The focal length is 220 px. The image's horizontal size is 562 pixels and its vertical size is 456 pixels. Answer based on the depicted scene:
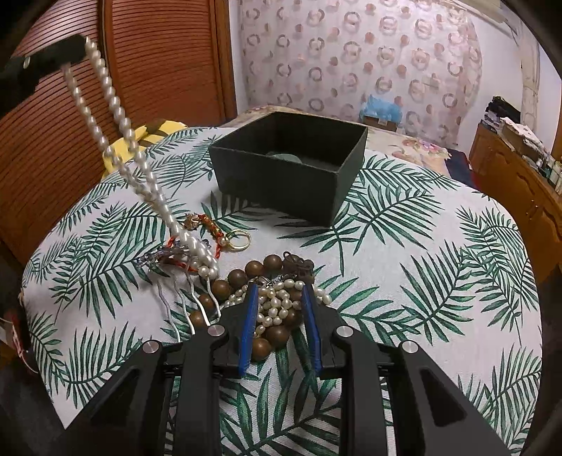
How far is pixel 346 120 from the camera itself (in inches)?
70.47

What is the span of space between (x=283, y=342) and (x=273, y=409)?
0.043 metres

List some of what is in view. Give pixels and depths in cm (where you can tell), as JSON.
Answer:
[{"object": "woven leaf-print cloth", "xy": [403, 263], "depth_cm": 15.5}, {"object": "black box", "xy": [291, 168], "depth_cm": 15.9}, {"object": "gold ring", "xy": [239, 240]}]

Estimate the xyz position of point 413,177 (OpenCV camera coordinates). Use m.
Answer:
(0.177, -0.078, 0.239)

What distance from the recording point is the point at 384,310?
0.429ft

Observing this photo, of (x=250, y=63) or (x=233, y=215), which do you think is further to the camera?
(x=250, y=63)

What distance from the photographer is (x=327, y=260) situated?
0.534 feet

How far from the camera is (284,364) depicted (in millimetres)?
112

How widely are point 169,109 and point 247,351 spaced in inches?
45.45

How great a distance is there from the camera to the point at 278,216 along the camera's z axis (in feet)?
0.650

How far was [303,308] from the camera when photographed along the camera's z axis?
10.3 centimetres

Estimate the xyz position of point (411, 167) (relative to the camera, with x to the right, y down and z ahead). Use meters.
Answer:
(0.185, -0.097, 0.251)

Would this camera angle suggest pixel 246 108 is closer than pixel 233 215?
No

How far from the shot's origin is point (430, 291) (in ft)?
0.445

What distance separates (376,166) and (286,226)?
0.534 ft

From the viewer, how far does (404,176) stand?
0.241 m

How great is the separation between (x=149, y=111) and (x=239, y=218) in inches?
37.63

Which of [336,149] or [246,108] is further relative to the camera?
[246,108]
